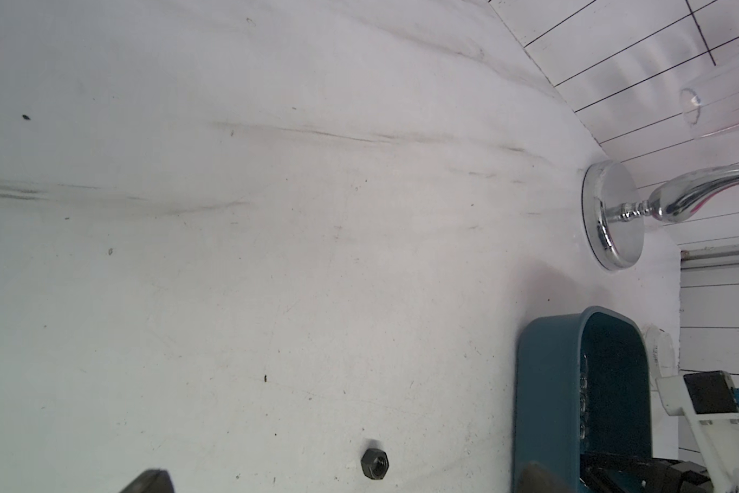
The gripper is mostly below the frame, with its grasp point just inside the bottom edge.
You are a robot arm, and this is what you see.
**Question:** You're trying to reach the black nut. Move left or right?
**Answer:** That's right.

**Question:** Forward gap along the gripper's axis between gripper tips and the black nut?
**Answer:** Approximately 12.1 cm.

